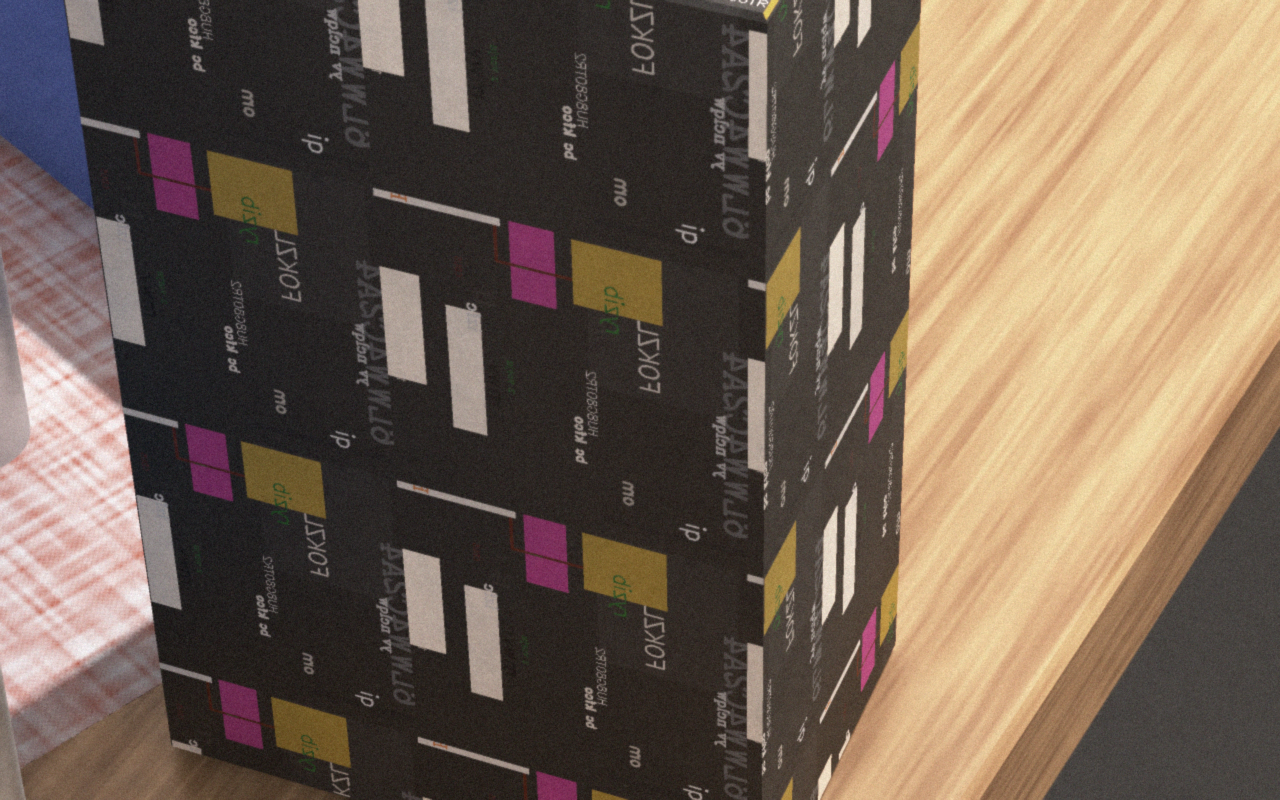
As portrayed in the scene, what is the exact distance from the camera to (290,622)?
562 millimetres

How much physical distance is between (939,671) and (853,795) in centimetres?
3.0

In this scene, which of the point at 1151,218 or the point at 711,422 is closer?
the point at 711,422

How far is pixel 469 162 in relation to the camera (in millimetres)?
488

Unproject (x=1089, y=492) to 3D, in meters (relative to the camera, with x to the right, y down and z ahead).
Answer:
(0.074, 0.015, 0.633)

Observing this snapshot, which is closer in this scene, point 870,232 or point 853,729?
point 870,232

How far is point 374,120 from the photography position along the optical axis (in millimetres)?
490

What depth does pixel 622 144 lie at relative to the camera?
0.476m

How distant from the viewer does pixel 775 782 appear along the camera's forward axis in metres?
0.552

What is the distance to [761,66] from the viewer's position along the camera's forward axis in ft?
1.507

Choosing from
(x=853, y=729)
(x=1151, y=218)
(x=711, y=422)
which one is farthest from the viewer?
(x=1151, y=218)

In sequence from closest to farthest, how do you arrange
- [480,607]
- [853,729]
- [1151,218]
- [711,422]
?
[711,422]
[480,607]
[853,729]
[1151,218]

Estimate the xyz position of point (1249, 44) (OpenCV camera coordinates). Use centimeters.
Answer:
(11.6, -6.7, 72.4)

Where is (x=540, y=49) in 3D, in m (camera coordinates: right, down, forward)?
(-0.012, -0.043, 0.471)

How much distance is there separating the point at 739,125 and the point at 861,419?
0.299ft

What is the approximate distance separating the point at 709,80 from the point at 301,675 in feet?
0.473

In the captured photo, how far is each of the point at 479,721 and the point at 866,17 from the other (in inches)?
5.00

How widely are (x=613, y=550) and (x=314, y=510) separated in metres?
0.047

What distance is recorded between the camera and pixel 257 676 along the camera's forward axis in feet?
1.879

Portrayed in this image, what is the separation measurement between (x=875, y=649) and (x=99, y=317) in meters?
0.161

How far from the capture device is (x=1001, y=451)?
641 millimetres

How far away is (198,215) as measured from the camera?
514 mm

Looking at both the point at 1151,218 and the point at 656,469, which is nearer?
the point at 656,469
